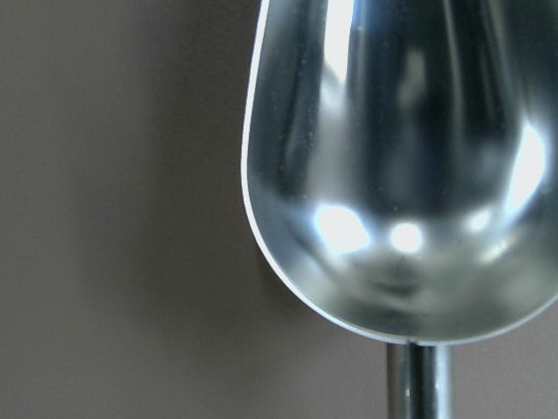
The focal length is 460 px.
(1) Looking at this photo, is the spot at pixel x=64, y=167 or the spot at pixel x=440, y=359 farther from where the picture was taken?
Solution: spot at pixel x=64, y=167
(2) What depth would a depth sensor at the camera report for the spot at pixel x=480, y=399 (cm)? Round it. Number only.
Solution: 18
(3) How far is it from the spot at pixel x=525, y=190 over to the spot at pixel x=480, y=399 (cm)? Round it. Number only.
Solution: 9
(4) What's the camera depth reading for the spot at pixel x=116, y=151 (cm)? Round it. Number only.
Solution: 17
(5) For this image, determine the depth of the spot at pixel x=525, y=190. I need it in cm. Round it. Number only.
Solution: 14
